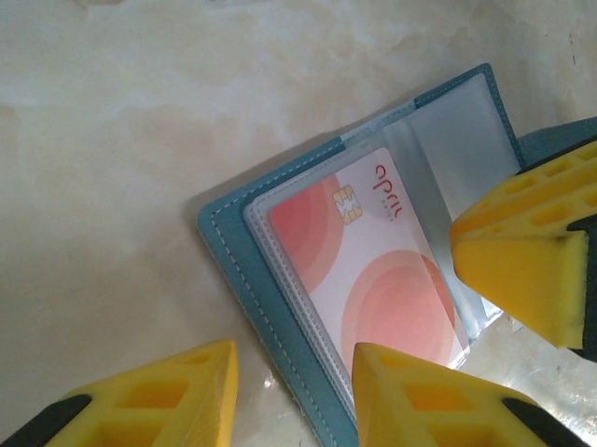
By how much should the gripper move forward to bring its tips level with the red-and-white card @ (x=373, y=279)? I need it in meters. About 0.03m.
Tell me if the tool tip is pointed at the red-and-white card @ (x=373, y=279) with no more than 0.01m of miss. No.
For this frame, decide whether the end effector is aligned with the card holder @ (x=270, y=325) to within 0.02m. Yes.
